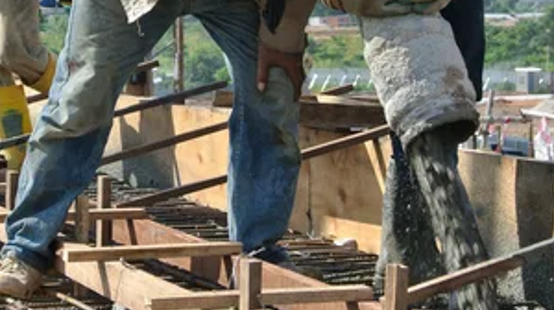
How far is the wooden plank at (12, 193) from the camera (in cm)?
557.0
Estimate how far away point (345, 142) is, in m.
5.785
